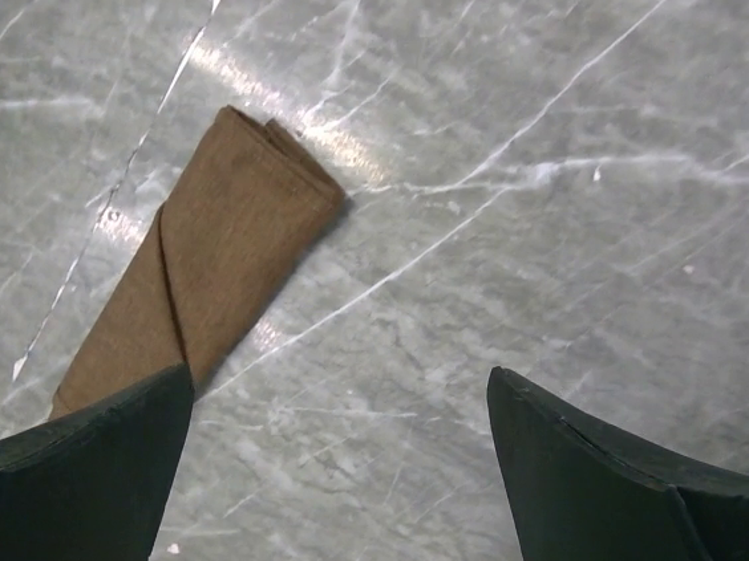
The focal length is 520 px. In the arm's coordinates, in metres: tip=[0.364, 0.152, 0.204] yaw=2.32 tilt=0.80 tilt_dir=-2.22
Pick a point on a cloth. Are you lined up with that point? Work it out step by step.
Cloth: pixel (252, 199)
Where the gripper would land if lowered straight down: (400, 319)
Gap right in the picture ≈ -0.086 m
Gap up in the picture ≈ 0.073 m
Picture right, in the arm's axes = (cos(yaw), sin(yaw)) = (cos(2.32), sin(2.32)) = (-0.681, 0.732)
Picture up, in the arm's axes = (-sin(yaw), cos(yaw)) = (-0.732, -0.681)
Move = gap right * picture right + gap up * picture up = -0.086 * (-0.681, 0.732) + 0.073 * (-0.732, -0.681) = (0.005, -0.113) m
New position = tip + move = (0.364, 0.152) + (0.005, -0.113) = (0.369, 0.039) m
Length of the move = sqrt(0.005^2 + (-0.113)^2) = 0.113 m
Lined up (within 0.02 m)? 0.113 >= 0.02, so no
